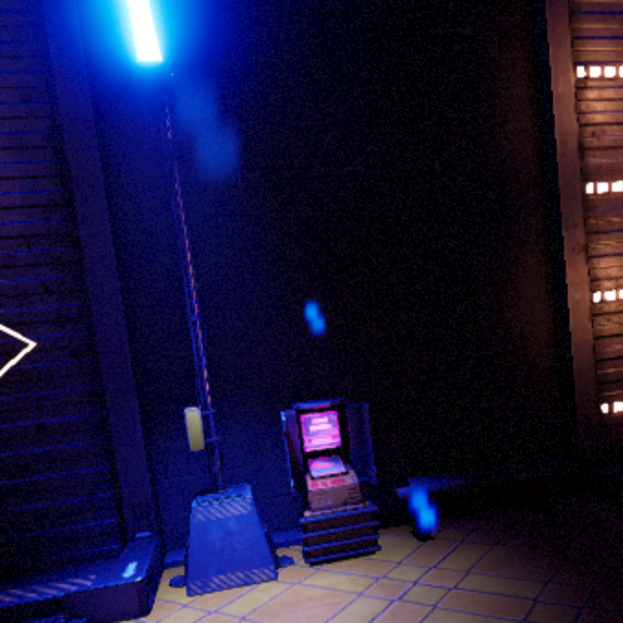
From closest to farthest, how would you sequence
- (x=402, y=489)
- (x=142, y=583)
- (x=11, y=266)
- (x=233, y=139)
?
(x=142, y=583), (x=402, y=489), (x=11, y=266), (x=233, y=139)

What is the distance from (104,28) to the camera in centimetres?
845

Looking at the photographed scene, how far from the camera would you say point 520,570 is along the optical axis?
5.96 meters

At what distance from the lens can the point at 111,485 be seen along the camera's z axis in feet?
25.6

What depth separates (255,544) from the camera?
6734mm

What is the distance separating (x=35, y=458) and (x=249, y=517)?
9.78 feet

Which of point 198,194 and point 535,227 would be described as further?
point 535,227

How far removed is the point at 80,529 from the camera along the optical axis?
7694 millimetres

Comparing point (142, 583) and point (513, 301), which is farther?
point (513, 301)

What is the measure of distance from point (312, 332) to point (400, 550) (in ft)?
10.7

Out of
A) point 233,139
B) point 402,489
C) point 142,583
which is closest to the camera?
point 142,583

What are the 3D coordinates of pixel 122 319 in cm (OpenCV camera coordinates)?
(-237, 17, 779)

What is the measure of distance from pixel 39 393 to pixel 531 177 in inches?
300

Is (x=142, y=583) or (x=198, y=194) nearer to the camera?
(x=142, y=583)

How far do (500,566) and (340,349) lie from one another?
3729mm

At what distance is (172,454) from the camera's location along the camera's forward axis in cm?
812

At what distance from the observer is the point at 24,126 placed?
8.05m

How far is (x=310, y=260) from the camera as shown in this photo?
8586 mm

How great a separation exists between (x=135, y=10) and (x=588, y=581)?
714 centimetres

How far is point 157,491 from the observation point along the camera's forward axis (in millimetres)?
8061

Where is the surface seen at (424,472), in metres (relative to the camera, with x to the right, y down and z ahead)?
(1.73, 2.47, 8.57)

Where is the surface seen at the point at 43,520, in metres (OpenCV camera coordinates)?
(-3.46, 2.76, 7.65)

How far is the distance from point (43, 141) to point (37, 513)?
471cm
